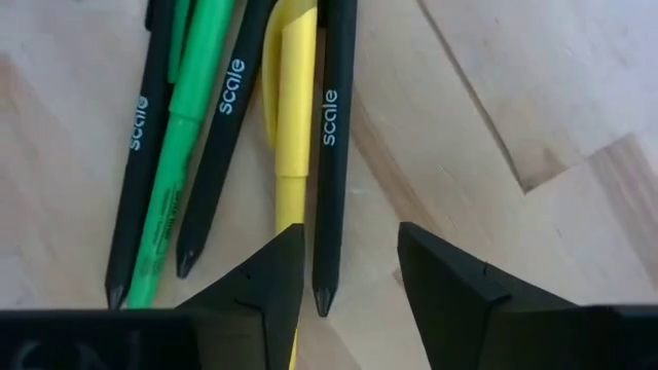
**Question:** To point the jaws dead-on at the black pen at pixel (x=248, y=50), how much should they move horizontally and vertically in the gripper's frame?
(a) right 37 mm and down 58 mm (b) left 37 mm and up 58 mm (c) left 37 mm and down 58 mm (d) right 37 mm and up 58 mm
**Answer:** (b) left 37 mm and up 58 mm

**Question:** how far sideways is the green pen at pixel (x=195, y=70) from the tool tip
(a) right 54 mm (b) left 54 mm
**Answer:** (b) left 54 mm

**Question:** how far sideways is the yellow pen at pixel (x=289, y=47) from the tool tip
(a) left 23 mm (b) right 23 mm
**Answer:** (a) left 23 mm

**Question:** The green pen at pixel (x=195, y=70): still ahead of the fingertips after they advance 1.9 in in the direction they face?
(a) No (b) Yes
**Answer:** (a) No

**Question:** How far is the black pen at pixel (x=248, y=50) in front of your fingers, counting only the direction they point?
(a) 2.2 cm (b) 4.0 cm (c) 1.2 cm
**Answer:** (a) 2.2 cm

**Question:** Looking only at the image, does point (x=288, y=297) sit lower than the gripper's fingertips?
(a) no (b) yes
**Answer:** (b) yes

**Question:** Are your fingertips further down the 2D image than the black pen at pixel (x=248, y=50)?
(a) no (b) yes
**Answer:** (b) yes

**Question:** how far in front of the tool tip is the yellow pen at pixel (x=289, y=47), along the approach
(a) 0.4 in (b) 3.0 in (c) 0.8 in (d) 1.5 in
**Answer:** (c) 0.8 in

